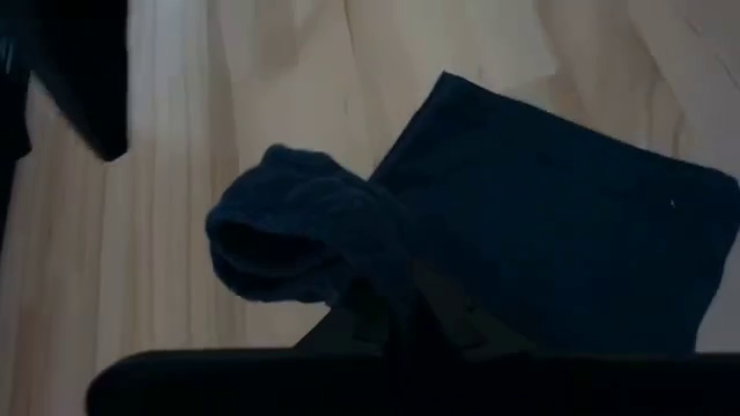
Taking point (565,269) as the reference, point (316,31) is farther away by 11.2 centimetres.
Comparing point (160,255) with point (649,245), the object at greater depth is point (160,255).
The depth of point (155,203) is 33.1 centimetres.
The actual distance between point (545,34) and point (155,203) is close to 34.2 centimetres.
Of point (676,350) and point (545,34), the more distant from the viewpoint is point (545,34).
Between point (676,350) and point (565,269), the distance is 6.4 centimetres.
